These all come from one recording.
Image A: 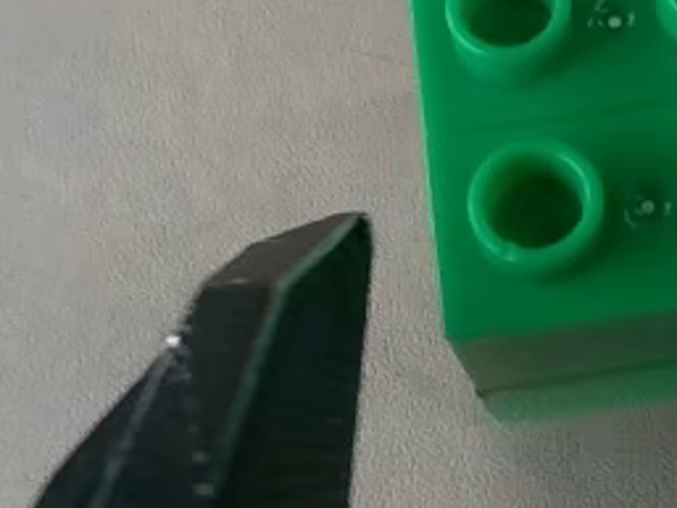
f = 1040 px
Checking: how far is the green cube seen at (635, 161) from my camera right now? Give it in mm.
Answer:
The camera is 79 millimetres from the green cube seen at (635, 161).
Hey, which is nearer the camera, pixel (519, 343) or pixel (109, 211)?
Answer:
Pretty sure it's pixel (519, 343).
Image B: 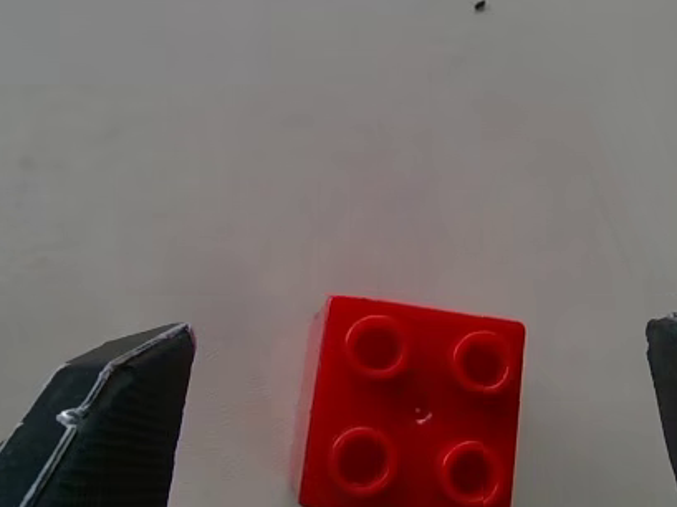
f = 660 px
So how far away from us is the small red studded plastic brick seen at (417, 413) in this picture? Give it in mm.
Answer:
The depth is 102 millimetres.
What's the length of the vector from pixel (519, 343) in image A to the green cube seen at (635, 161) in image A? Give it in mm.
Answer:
It comes to 17 millimetres.
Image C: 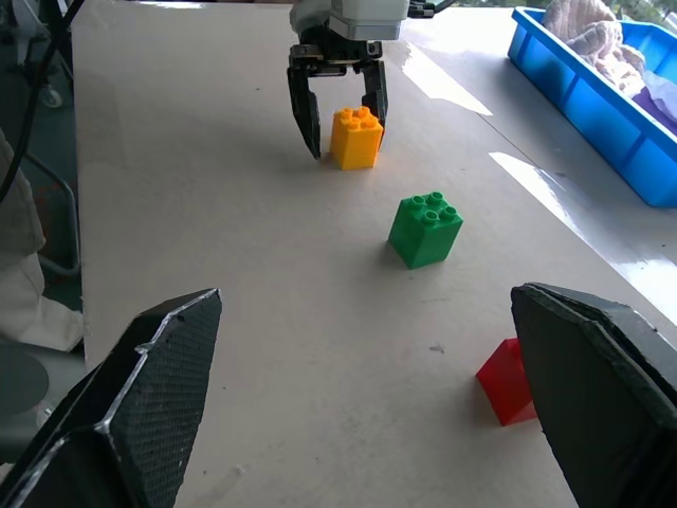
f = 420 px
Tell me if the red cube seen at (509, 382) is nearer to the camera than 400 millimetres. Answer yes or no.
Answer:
Yes
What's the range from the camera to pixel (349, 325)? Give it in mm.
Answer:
Close to 238 millimetres.
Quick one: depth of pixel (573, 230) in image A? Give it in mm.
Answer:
Its depth is about 77 millimetres.
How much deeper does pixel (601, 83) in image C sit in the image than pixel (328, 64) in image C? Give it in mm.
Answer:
By about 68 millimetres.
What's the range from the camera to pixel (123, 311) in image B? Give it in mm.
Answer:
Pixel (123, 311) in image B sits about 123 millimetres away.
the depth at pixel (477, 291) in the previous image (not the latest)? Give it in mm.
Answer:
Roughly 133 millimetres from the viewpoint.
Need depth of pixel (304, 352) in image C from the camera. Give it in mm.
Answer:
It's roughly 222 millimetres from the lens.
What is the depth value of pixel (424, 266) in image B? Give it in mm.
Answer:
I'd say 133 millimetres.
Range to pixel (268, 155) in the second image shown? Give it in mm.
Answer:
Its depth is about 133 millimetres.
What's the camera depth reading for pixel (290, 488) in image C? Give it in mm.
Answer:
I'd estimate 175 millimetres.
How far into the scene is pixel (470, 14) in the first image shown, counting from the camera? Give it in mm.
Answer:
Depth: 86 millimetres.
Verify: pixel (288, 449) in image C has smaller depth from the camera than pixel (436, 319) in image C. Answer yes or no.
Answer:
Yes
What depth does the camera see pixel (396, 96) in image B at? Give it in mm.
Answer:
Maybe 141 millimetres.
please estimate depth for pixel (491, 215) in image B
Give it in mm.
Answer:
Roughly 139 millimetres from the viewpoint.
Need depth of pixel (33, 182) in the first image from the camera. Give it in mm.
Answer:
The depth is 129 millimetres.
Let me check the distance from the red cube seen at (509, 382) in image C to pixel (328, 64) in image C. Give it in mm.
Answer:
Around 267 millimetres, point to point.
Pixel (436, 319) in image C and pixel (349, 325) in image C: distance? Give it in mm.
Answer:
That's roughly 53 millimetres.
